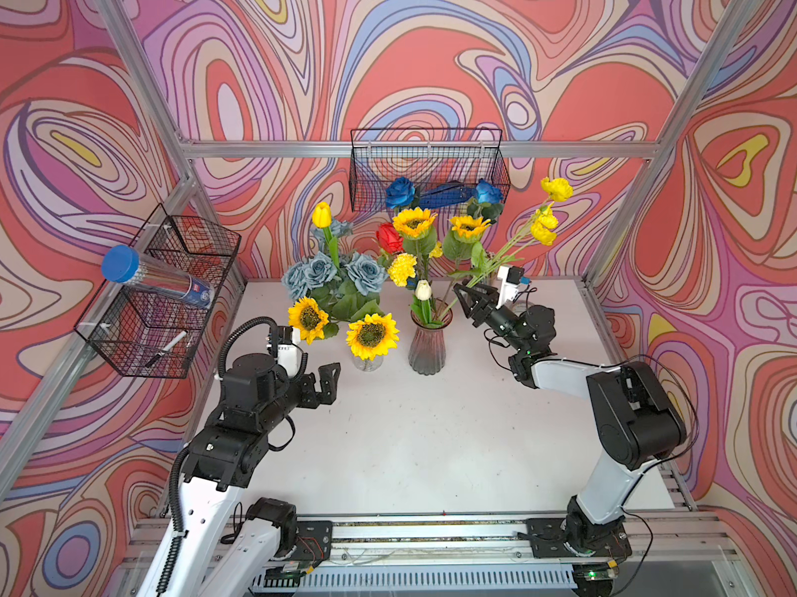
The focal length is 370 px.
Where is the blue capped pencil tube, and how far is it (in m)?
(128, 265), 0.624 m
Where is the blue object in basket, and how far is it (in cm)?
(443, 195), 92.0 cm
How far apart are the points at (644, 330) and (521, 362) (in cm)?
50.1
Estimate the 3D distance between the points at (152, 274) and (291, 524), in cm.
52.6
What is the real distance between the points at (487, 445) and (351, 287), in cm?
50.5
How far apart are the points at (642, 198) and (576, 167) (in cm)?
20.9
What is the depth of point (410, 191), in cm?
76.3
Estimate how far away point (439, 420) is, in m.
0.917
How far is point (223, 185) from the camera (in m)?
0.994
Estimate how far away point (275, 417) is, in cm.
55.1
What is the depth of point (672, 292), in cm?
88.6
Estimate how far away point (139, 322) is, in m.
0.743
